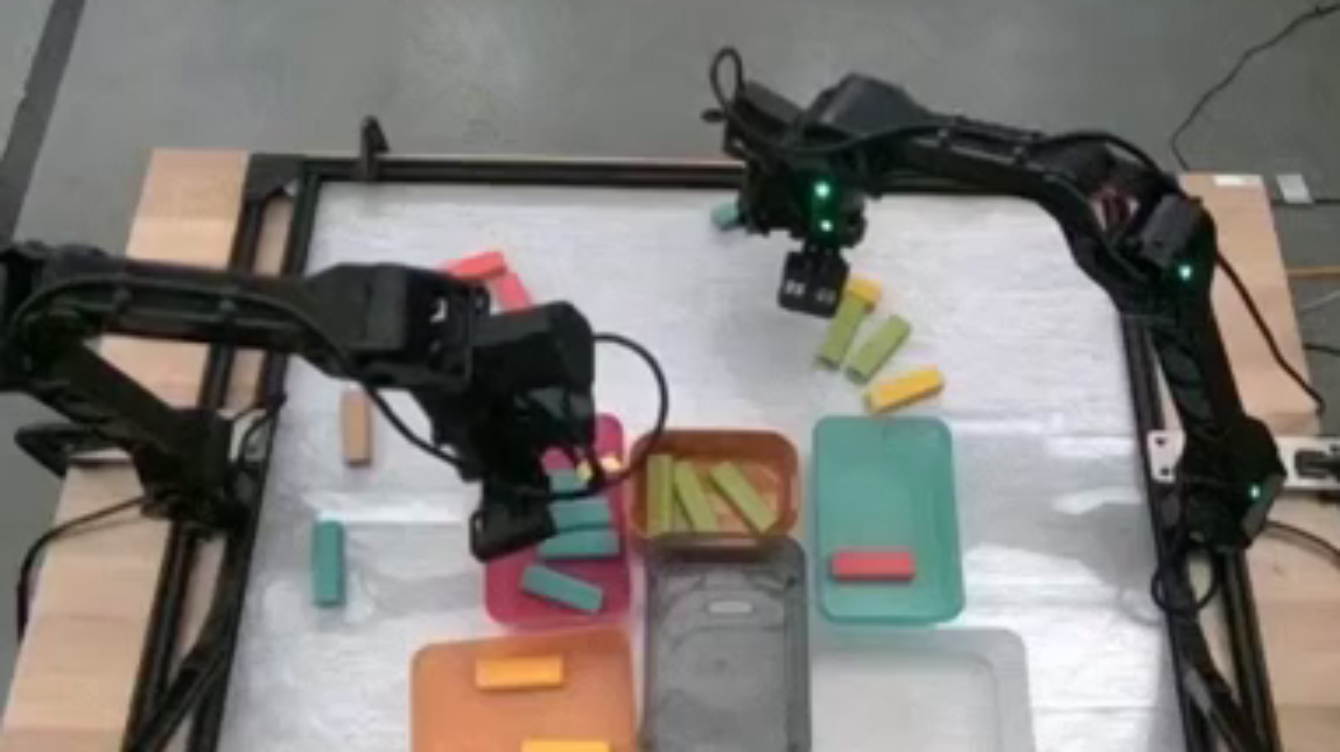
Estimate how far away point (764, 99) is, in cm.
93.9
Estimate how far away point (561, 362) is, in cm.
73.3
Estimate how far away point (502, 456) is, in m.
0.81
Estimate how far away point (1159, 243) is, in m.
0.77
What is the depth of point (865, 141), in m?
0.85
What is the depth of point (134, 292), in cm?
66.8
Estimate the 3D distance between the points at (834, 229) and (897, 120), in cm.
16.6
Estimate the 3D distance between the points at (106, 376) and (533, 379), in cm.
32.3
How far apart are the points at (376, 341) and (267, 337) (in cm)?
6.7
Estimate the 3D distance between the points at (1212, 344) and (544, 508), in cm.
51.4
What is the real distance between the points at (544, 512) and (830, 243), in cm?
39.8
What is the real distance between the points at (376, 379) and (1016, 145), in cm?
47.2
